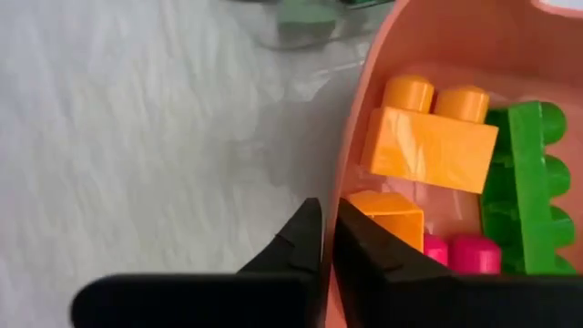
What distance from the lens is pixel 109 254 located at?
209mm

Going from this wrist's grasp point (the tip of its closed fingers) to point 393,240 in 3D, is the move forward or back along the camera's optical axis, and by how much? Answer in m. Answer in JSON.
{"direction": "back", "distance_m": 0.038}

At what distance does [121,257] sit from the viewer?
209 millimetres

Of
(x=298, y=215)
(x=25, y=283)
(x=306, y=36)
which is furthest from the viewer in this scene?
(x=25, y=283)

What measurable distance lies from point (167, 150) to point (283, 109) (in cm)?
8.3

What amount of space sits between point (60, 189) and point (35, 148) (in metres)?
0.03

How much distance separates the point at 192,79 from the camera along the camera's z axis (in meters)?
0.19

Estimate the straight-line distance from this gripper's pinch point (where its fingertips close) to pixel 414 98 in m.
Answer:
0.07

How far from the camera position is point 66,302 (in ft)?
0.70

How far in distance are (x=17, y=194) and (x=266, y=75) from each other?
0.19 metres

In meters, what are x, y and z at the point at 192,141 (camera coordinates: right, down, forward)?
(-0.067, -0.016, 0.197)

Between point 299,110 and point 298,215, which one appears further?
point 299,110

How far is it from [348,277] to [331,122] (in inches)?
5.08

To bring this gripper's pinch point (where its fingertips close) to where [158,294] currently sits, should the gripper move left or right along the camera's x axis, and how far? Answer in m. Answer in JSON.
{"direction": "left", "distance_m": 0.026}

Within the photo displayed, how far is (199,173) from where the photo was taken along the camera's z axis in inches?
7.87

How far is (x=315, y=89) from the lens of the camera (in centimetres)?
19.2

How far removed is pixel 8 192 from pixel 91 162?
6.3cm

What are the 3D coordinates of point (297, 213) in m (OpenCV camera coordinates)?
(0.002, 0.015, 0.090)

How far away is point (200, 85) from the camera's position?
191 millimetres

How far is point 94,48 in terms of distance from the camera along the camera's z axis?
0.19 meters

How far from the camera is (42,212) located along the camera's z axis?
204 mm

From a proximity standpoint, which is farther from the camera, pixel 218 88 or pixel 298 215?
pixel 218 88

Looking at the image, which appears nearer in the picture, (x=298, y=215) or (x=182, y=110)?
(x=298, y=215)

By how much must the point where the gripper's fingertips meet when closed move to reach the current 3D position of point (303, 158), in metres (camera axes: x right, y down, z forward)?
(-0.003, -0.023, 0.089)

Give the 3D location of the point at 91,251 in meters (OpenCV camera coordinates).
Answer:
(-0.143, 0.061, 0.208)

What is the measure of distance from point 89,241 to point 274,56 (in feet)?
0.60

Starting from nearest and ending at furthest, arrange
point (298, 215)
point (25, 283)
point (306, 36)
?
1. point (298, 215)
2. point (306, 36)
3. point (25, 283)
